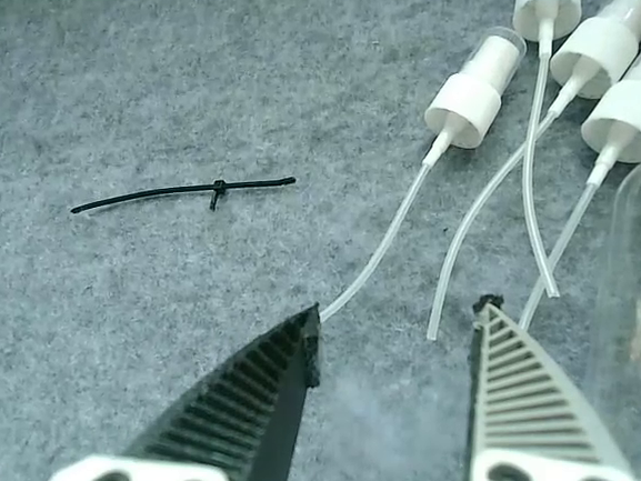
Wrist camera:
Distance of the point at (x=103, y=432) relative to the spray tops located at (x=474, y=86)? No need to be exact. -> It's about 19 centimeters.
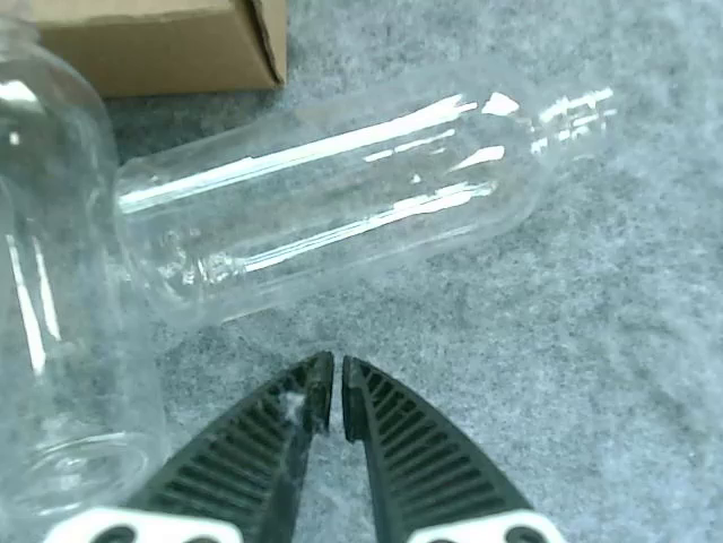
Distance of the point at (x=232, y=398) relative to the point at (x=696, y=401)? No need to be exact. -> It's about 12 centimeters.
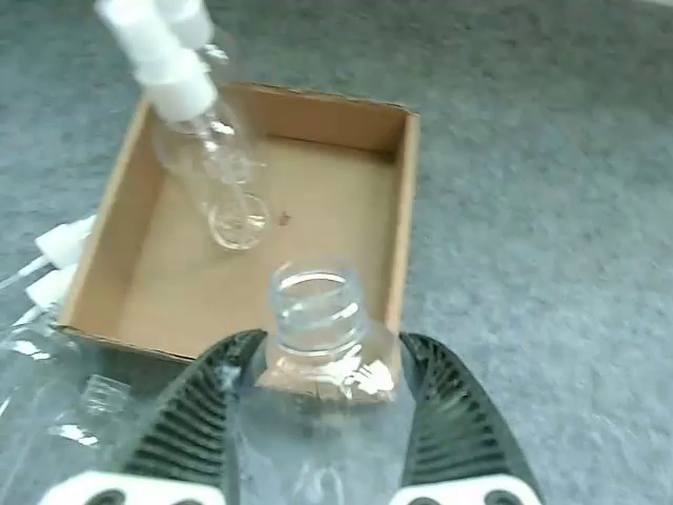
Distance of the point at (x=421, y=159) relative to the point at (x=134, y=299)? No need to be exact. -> It's about 19 centimeters.
